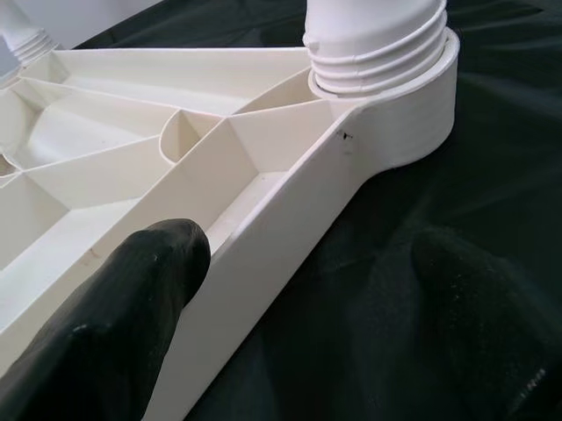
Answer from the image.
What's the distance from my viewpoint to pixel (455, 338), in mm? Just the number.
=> 78
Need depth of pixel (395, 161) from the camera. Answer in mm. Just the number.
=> 137
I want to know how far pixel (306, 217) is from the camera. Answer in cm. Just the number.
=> 12
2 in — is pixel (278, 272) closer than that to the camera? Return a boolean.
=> False
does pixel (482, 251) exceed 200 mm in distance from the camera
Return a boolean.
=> False
